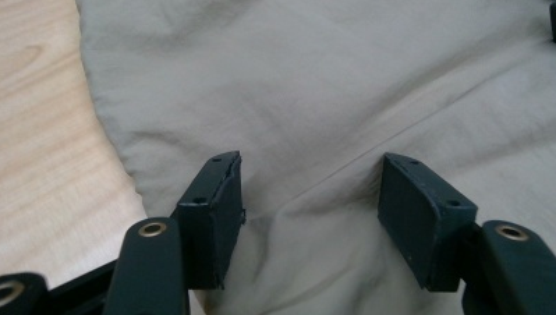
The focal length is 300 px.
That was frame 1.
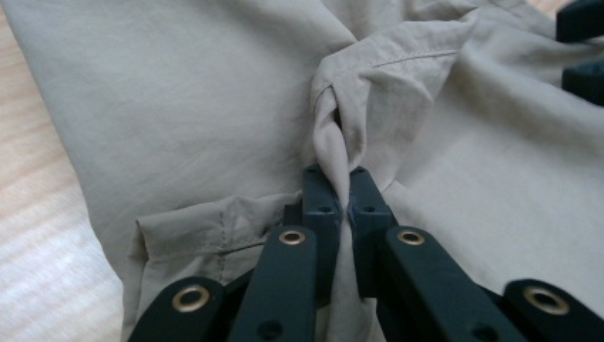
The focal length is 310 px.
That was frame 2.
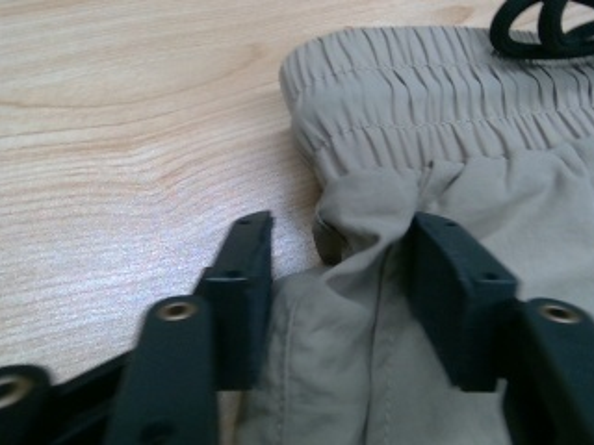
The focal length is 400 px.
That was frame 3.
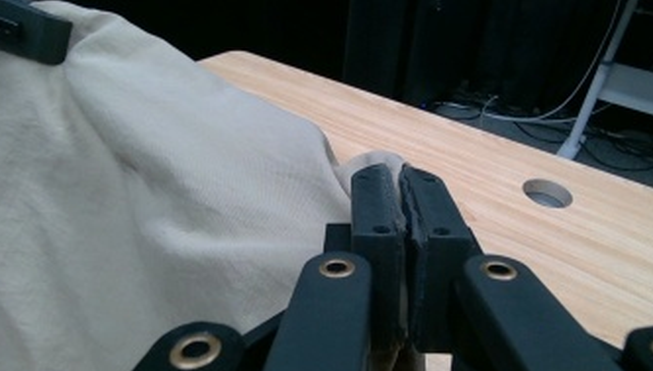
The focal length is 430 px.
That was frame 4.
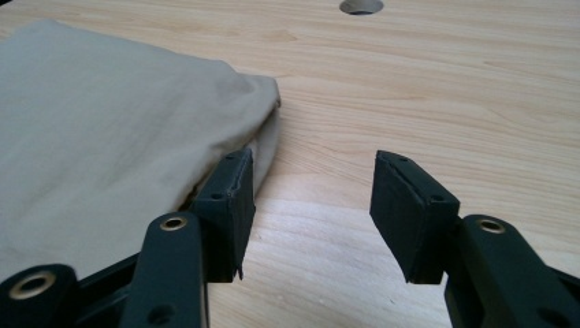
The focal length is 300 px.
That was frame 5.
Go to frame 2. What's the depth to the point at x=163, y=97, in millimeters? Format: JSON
{"answer_mm": 112}
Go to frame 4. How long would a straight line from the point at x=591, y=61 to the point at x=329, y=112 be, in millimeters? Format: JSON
{"answer_mm": 1712}
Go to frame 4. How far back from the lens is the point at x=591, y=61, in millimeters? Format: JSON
{"answer_mm": 1758}
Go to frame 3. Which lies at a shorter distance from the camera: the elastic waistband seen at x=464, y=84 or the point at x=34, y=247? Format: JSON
{"answer": "point at x=34, y=247"}
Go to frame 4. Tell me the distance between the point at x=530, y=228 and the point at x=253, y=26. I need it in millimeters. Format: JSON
{"answer_mm": 1405}
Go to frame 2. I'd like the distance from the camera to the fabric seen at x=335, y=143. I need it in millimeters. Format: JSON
{"answer_mm": 96}
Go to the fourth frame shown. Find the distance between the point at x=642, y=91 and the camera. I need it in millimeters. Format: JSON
{"answer_mm": 1552}
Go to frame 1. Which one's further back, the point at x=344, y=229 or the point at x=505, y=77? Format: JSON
{"answer": "point at x=505, y=77"}
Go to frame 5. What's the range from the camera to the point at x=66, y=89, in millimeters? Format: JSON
{"answer_mm": 216}
